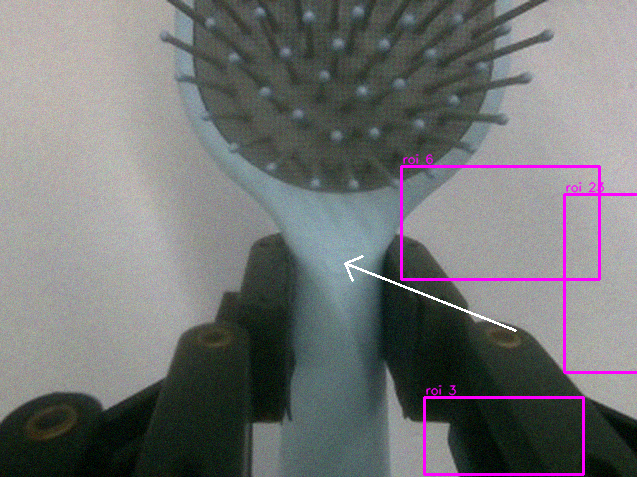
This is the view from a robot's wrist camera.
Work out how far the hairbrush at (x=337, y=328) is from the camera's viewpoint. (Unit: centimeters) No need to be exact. 9cm.
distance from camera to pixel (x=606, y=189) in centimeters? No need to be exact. 19cm.
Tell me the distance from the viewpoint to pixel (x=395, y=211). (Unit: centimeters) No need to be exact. 9cm.
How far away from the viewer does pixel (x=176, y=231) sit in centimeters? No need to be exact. 18cm.
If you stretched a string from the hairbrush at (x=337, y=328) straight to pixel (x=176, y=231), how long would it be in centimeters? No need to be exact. 11cm.
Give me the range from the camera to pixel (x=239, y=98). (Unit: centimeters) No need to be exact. 9cm.
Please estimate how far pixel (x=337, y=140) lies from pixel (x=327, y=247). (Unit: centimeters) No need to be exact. 2cm.
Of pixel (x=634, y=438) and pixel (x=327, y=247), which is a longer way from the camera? Pixel (x=327, y=247).
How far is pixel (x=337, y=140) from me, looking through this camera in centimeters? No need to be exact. 9cm.
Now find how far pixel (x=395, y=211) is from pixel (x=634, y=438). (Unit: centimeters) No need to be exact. 5cm.
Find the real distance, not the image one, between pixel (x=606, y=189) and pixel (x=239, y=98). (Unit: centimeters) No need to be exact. 17cm.
